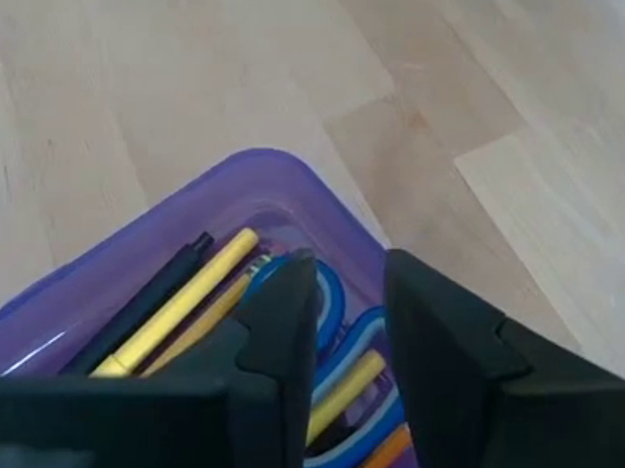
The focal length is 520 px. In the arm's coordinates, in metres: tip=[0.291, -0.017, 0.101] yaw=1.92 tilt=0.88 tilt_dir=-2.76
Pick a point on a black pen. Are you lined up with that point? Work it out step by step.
Black pen: pixel (183, 264)
Spot straight below the gripper: (344, 374)
Gap right in the picture ≈ -0.066 m
Gap up in the picture ≈ 0.047 m
Picture right, in the arm's axes = (cos(yaw), sin(yaw)) = (cos(1.92), sin(1.92)) = (-0.342, 0.940)
Picture up, in the arm's axes = (-sin(yaw), cos(yaw)) = (-0.940, -0.342)
Move = gap right · picture right + gap up · picture up = -0.066 · (-0.342, 0.940) + 0.047 · (-0.940, -0.342) = (-0.022, -0.078) m
New position = tip + move = (0.291, -0.017) + (-0.022, -0.078) = (0.269, -0.095) m
Length of the move = √((-0.022)² + (-0.078)²) = 0.081 m
Lined up (within 0.02 m)? 0.081 ≥ 0.02, so no
